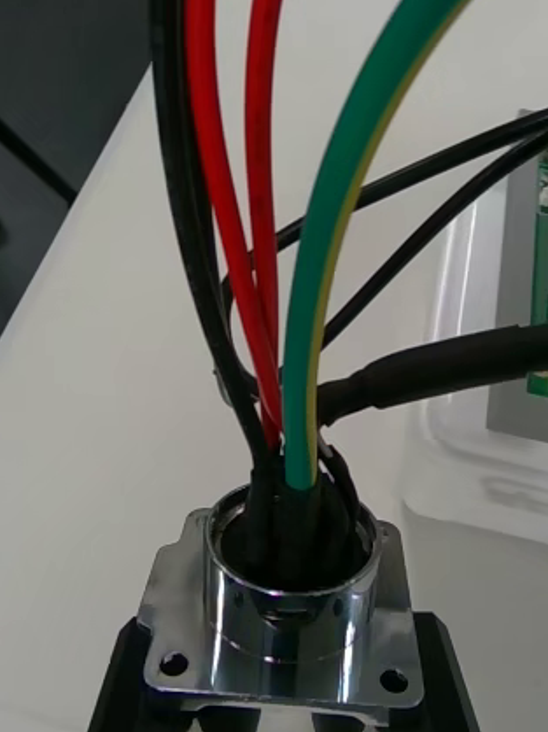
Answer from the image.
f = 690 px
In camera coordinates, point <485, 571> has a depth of 35 centimeters.
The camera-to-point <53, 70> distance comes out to 157 centimeters.
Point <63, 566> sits 36 centimeters from the camera.
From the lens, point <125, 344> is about 43 centimeters away.
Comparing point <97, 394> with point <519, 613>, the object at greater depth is point <97, 394>.
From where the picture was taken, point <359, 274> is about 45 centimeters away.
